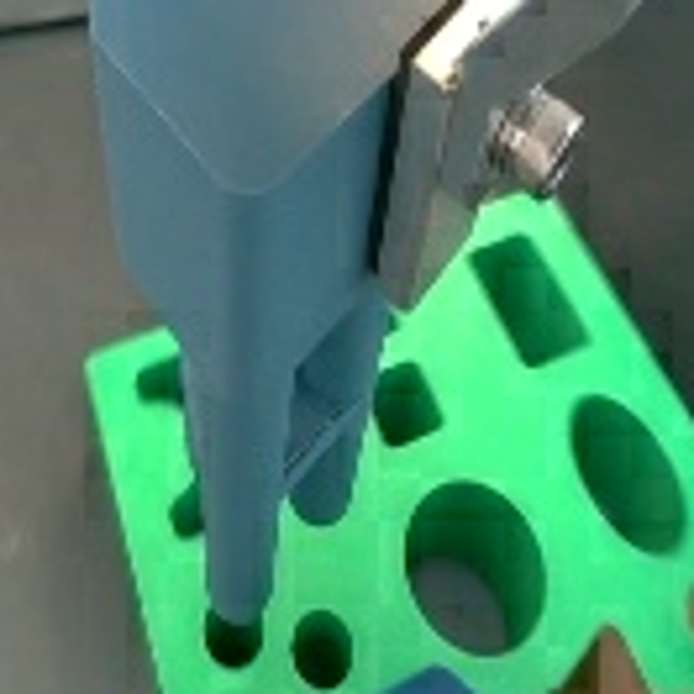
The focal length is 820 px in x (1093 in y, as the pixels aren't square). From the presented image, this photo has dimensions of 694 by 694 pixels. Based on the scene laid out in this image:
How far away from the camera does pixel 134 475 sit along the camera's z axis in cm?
31.6

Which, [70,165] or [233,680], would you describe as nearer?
[233,680]

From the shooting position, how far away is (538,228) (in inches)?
15.81

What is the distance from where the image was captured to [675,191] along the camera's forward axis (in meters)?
0.411

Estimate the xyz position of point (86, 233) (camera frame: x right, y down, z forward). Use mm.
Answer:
(-140, -45, 427)

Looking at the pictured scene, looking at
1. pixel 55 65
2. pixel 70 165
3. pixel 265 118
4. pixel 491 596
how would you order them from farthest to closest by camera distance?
1. pixel 55 65
2. pixel 70 165
3. pixel 491 596
4. pixel 265 118

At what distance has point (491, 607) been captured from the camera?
1.188ft

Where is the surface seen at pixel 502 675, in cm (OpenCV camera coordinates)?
(5.3, 8.6, 30.2)

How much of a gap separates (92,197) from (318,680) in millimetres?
231

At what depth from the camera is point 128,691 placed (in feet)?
1.079

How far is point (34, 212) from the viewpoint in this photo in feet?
1.405

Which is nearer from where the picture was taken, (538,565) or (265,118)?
(265,118)

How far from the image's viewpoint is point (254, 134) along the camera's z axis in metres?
0.106

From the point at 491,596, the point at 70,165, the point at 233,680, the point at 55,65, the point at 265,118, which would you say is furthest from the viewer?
the point at 55,65

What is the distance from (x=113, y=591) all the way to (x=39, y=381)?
0.297ft

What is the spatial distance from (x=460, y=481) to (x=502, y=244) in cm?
10.4

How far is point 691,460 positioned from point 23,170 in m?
0.348

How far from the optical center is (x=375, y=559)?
0.314m

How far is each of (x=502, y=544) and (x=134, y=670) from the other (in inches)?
6.07

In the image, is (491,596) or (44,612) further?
(491,596)

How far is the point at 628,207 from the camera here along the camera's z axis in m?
0.440

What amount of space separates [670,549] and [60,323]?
28.4cm

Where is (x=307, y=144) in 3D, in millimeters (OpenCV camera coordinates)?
(-5, -20, 106)
